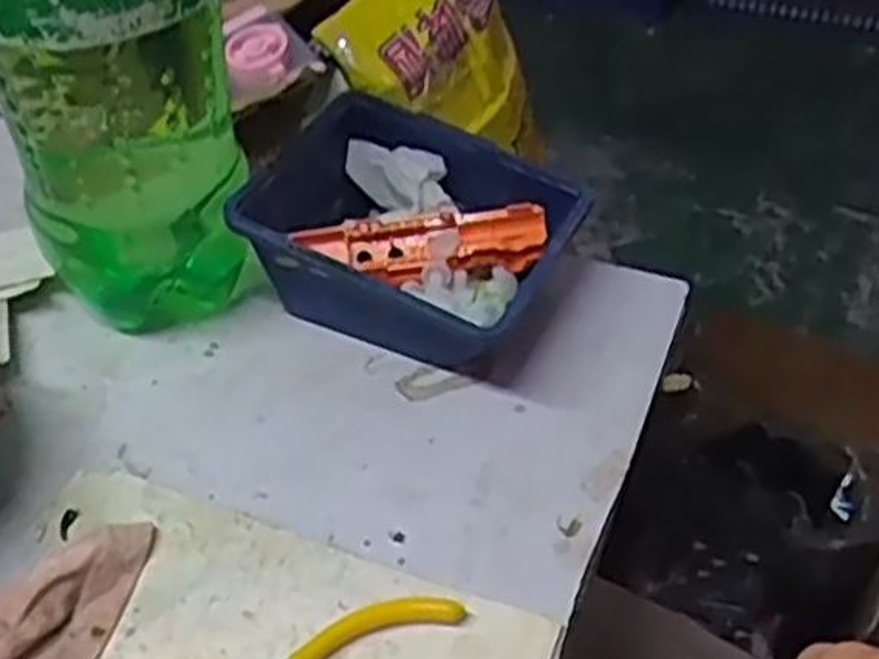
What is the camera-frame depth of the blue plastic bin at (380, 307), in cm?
50.0
